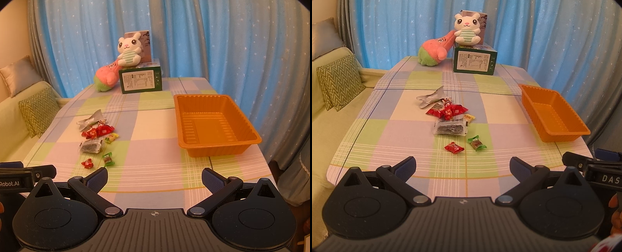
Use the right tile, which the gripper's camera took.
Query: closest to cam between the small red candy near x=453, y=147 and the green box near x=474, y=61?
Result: small red candy
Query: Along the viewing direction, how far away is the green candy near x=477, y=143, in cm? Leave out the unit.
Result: 35.0
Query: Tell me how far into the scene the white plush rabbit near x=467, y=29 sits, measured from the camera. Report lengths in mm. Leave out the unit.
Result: 577
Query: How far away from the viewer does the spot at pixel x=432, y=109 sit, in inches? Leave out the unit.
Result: 16.1
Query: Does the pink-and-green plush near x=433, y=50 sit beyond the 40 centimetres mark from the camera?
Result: yes
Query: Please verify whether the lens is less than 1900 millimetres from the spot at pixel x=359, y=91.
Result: yes
